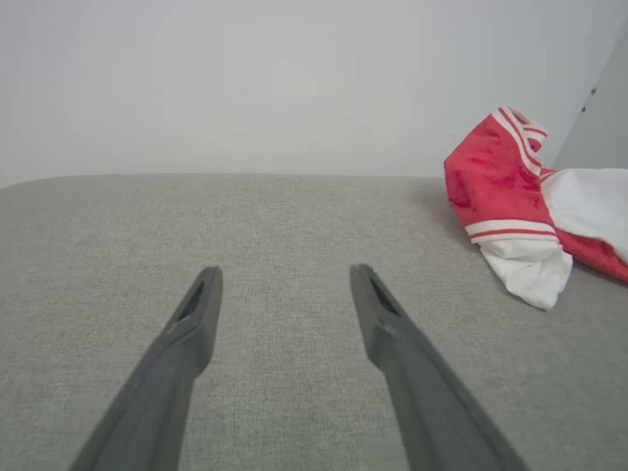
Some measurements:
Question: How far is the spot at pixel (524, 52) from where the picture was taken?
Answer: 58.4 cm

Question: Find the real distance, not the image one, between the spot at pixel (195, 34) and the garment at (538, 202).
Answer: 50.4 cm

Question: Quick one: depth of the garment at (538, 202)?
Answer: 30.7 cm

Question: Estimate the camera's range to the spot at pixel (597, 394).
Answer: 21.2 cm

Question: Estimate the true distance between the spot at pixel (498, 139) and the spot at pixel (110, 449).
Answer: 38.5 cm

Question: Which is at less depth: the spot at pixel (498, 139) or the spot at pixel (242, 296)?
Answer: the spot at pixel (242, 296)

